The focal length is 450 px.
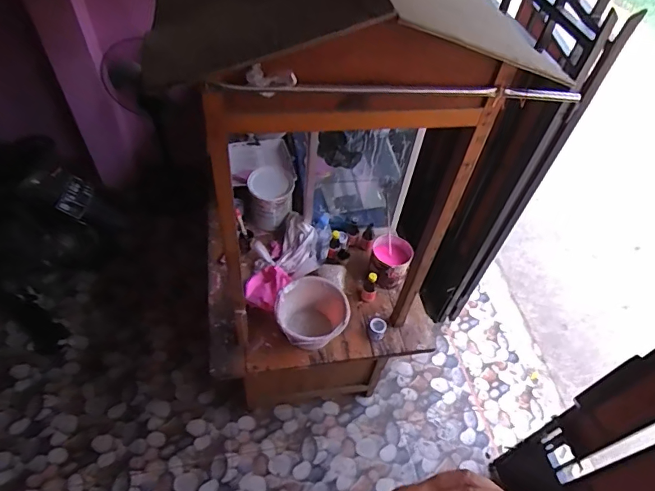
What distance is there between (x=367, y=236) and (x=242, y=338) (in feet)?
2.10

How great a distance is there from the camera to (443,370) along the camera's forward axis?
235.3 cm

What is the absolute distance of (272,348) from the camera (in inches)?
61.99

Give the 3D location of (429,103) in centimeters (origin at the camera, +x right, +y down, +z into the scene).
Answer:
(21.4, -29.7, 93.4)

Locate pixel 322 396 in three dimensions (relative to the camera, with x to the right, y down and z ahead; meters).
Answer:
(-0.021, 0.729, 2.164)

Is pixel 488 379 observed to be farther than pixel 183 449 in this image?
Yes

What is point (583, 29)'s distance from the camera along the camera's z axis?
1357 mm

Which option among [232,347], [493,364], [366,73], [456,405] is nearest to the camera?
[366,73]

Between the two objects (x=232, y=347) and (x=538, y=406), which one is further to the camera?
(x=538, y=406)

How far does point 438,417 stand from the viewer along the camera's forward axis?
2.19 metres

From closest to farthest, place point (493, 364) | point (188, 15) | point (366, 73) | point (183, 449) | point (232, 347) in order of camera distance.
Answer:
point (366, 73), point (188, 15), point (232, 347), point (183, 449), point (493, 364)

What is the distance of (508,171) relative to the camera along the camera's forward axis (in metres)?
1.86

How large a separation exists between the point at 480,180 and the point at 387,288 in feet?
2.15

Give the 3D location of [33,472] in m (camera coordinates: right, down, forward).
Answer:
(-1.262, 0.977, 1.951)

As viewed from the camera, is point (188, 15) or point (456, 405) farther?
point (456, 405)

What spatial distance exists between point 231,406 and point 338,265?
3.186ft

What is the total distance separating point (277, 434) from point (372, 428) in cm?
44.6

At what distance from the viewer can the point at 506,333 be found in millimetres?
2649

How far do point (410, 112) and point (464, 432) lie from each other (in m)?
1.74

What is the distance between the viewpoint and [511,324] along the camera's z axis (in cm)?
270.7

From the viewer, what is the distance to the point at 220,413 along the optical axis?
7.105 ft

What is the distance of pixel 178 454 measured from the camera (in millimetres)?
2020

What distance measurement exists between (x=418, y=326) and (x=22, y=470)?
1.80m
